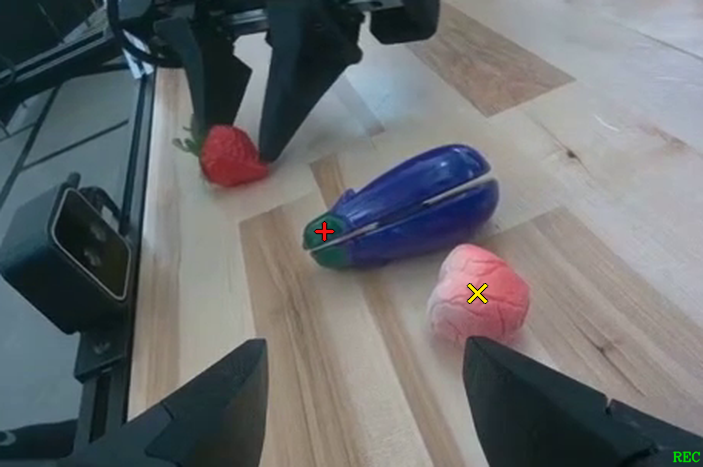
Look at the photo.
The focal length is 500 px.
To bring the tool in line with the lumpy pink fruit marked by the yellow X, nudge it right.
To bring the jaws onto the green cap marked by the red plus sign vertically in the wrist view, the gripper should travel 4 mm up.
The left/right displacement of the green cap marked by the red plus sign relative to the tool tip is 10 mm left.
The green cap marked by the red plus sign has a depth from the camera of 186 mm.
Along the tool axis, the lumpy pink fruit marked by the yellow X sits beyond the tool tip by 34 mm.
